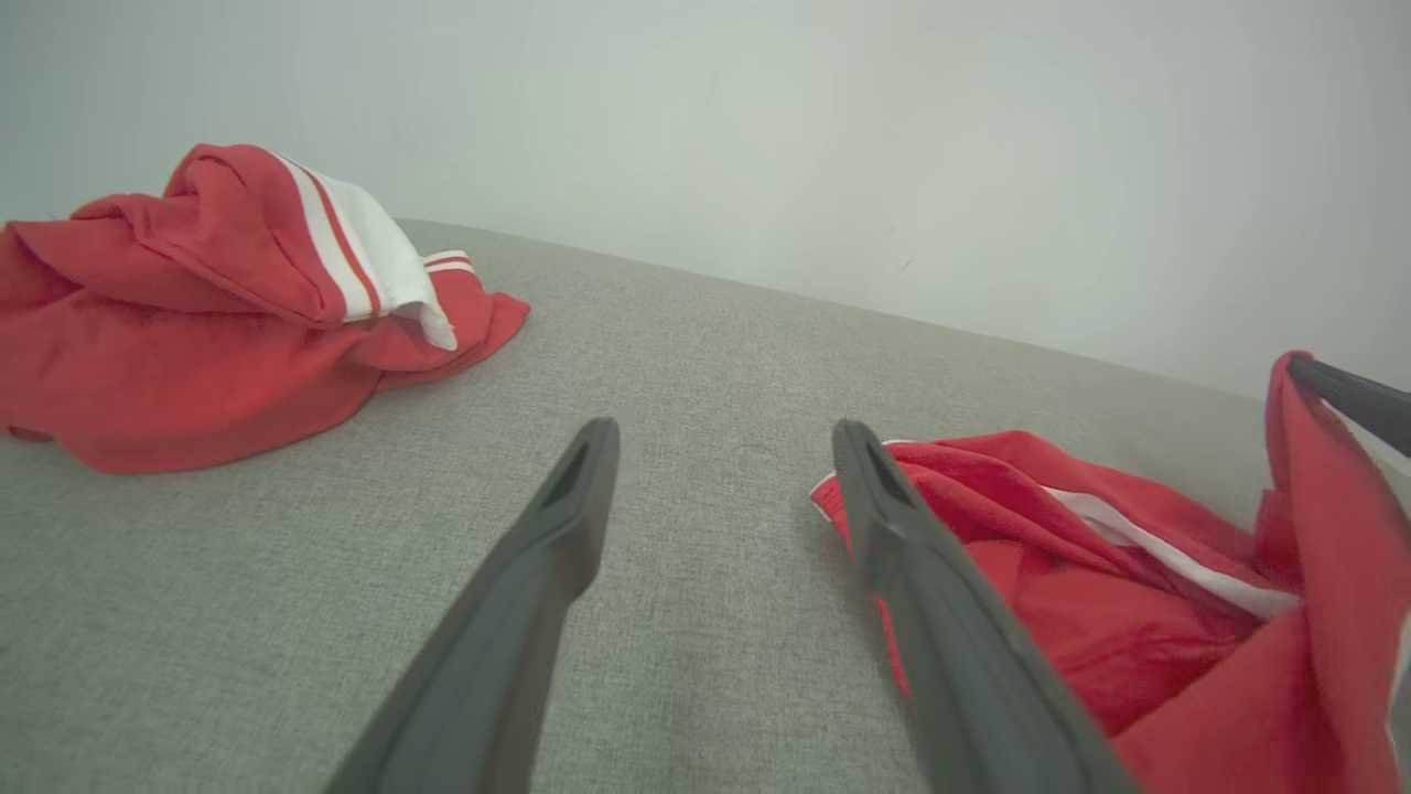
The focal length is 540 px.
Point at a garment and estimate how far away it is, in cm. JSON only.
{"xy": [217, 307], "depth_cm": 18.1}
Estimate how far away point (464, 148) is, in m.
0.57
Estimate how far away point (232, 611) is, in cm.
16.5
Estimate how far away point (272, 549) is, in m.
0.18
